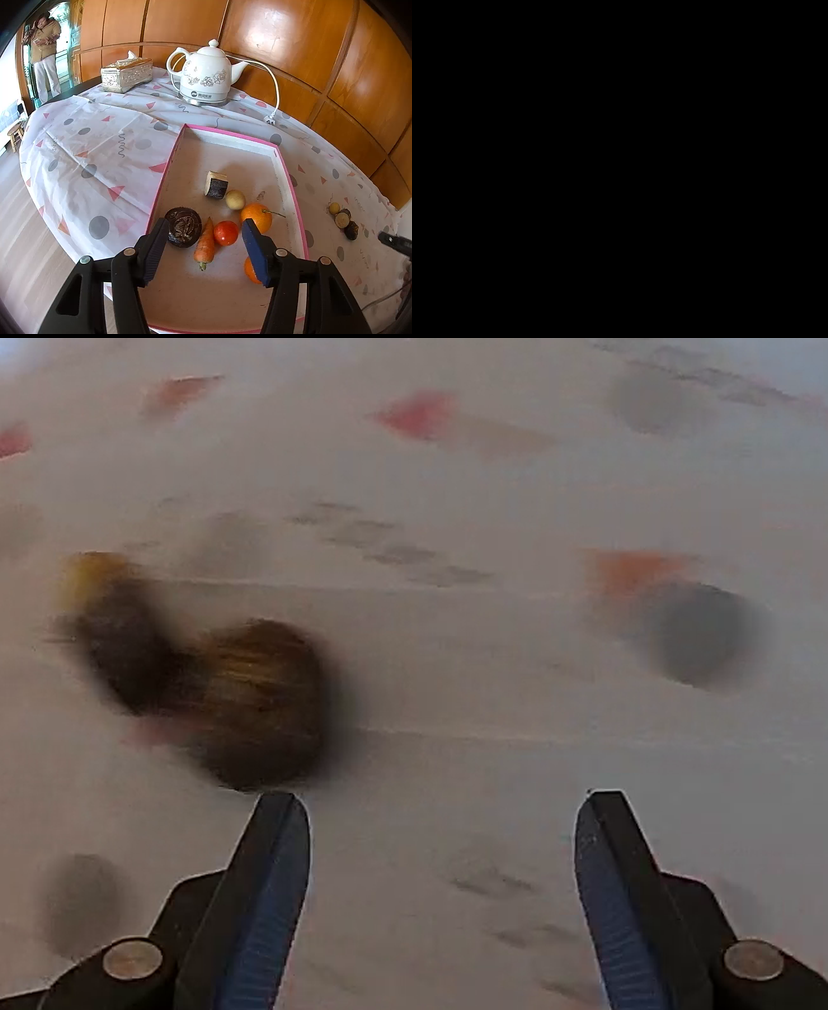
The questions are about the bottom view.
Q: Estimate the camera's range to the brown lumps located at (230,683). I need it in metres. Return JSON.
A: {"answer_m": 0.20}
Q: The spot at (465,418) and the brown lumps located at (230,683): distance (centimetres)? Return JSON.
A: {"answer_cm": 12}
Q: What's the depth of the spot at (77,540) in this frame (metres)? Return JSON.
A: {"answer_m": 0.26}
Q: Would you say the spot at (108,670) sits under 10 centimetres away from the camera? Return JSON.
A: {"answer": false}
